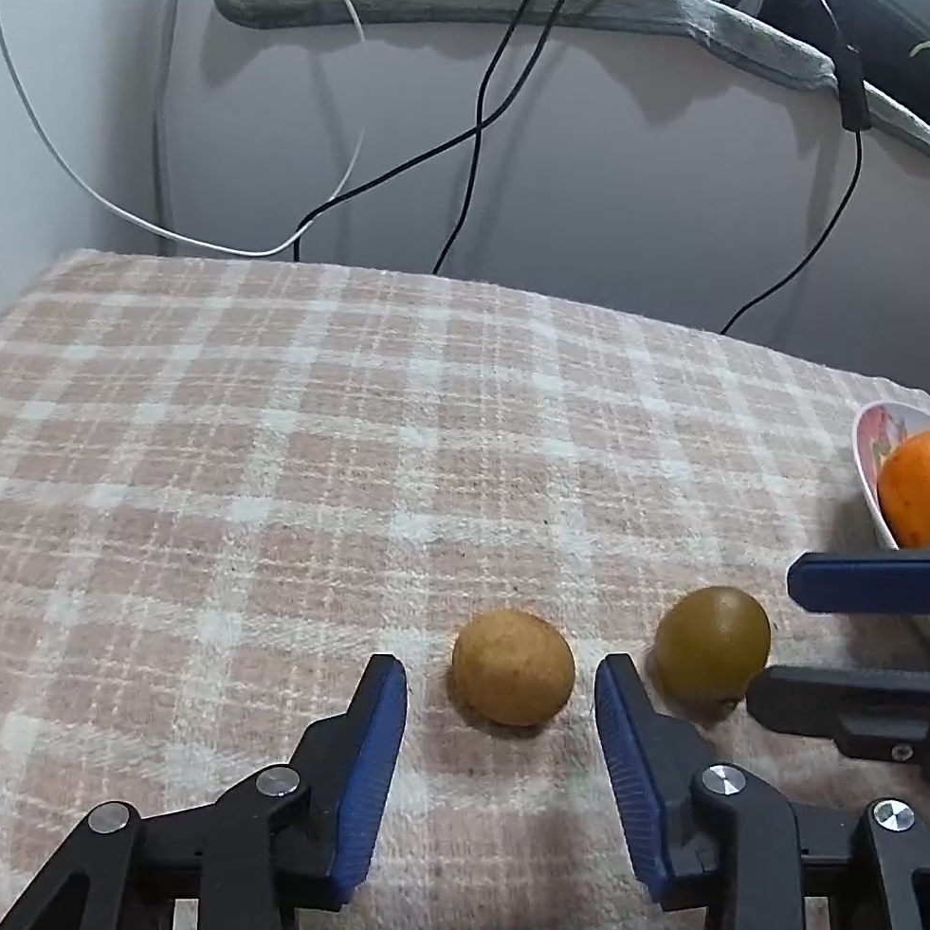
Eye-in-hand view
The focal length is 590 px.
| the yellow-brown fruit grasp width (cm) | 2.9 |
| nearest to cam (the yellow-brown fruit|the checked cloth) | yellow-brown fruit |
